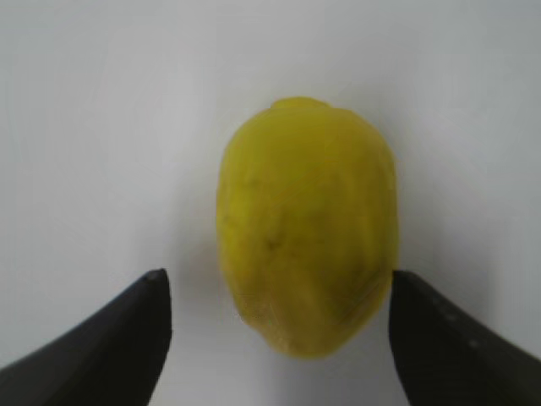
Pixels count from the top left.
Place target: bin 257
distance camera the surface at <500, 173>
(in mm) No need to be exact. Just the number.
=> 165
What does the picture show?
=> A blurry, yellow, rounded object that looks like a fruit sits on a plain pale surface, with two dark gripper fingers at the bottom.
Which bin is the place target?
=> Bin 257
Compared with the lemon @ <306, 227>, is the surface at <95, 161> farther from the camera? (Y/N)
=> Y
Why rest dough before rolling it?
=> Resting relaxes the gluten, so the dough rolls out without springing back.
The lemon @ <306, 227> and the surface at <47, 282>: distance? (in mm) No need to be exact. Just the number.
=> 132
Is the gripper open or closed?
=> The gripper is open.
